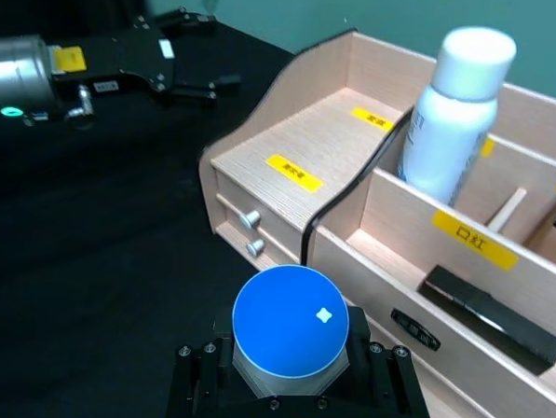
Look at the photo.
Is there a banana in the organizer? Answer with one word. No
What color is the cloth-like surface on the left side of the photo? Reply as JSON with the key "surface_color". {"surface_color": "black"}
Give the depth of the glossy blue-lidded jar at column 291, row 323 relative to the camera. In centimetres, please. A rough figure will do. 15 centimeters.
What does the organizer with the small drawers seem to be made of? It seems to be made of light-colored wood or a wood-like board.
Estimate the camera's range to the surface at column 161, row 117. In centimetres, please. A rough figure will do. 49 centimeters.
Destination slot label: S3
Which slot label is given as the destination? The destination slot label is S3.
